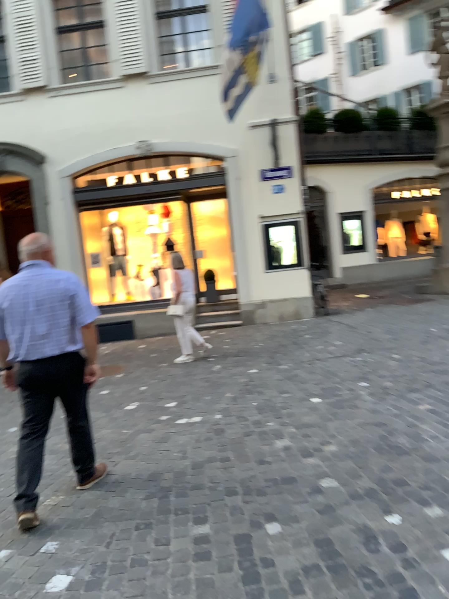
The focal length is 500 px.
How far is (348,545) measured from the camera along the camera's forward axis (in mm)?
2260

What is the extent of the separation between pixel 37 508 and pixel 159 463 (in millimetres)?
829

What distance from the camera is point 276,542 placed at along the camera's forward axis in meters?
2.35

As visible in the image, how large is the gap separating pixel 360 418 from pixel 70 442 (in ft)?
6.93

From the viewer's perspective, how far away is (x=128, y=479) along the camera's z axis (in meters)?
3.28

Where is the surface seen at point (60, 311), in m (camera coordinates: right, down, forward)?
(-0.96, 0.11, 2.94)

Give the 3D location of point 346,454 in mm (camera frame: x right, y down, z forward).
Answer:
(789, 1035, 3201)

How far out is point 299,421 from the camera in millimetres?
3918

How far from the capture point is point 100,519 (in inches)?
110

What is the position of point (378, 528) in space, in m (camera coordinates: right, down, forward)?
(0.73, 1.11, 2.35)

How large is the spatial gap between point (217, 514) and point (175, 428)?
156cm

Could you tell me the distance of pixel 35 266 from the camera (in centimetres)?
301

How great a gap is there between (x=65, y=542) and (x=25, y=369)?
3.16 ft

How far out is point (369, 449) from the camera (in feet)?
10.6

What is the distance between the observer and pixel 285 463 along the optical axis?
3.19m

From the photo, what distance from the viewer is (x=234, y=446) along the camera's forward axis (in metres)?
3.59
